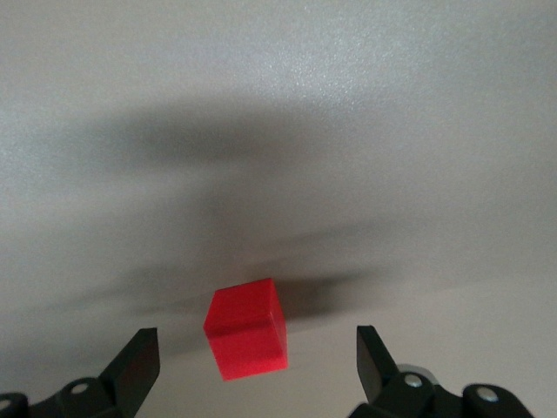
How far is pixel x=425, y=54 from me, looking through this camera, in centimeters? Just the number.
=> 16.1
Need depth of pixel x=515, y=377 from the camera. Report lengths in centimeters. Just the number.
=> 21.6
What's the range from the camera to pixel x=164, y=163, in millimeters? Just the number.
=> 174
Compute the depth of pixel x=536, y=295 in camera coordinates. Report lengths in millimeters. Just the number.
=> 199
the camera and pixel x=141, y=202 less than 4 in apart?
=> no
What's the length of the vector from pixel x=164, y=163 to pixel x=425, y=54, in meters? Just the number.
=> 0.140
